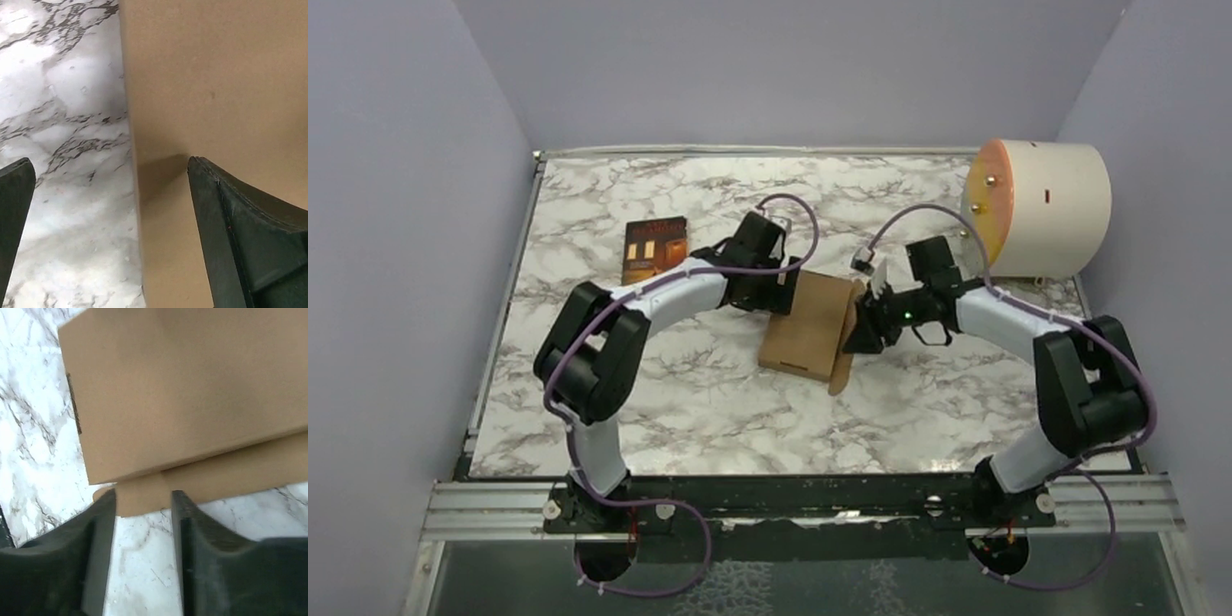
Robot, how far forward along the gripper's pointing direction is the paper box near (238, 75) from your fingertips?
(A) 4.9 cm
(B) 1.2 cm
(C) 3.1 cm
(D) 2.0 cm
Answer: (C)
Can you see if the paper box near (238, 75) is left of the fingertips?
(A) Yes
(B) No
Answer: (B)
